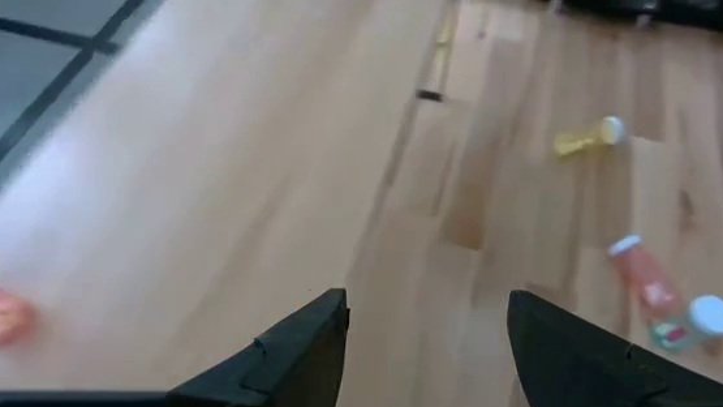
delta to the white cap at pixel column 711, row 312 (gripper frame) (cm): 20.3 to the right; 8.9 down; 15.4 forward
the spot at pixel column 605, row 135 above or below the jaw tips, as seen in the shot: above
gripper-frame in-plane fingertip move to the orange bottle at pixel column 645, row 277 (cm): 20.2 to the right; 9.9 down
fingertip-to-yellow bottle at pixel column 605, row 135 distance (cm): 40.1
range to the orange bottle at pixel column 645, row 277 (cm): 35.9
